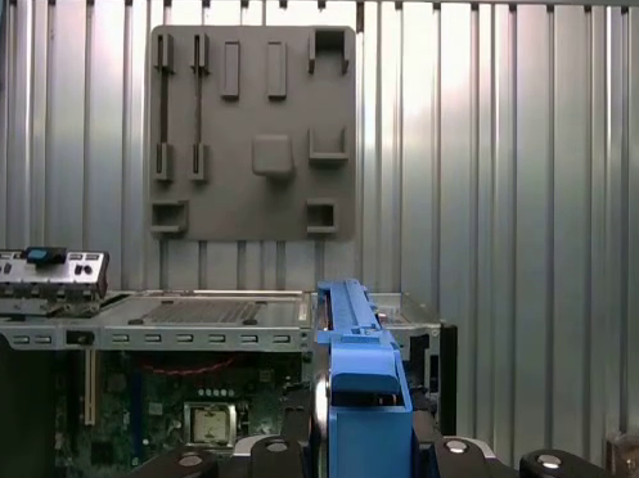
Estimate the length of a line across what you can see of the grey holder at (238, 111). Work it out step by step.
Physical size ≈ 21.4 cm
Edges: (252, 27), (252, 239)
Apparent size = 239 - 27 = 212 px
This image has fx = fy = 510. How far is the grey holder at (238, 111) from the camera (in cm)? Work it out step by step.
Distance from the camera = focal length × physical size / apparent size = 510 × 21.4 / 212 = 51.5 cm
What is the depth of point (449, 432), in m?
0.350
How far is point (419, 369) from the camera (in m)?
0.351
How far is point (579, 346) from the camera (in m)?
0.523
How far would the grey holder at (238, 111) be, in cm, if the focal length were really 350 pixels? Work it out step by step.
Distance from the camera = focal length × physical size / apparent size = 350 × 21.4 / 212 = 35.3 cm
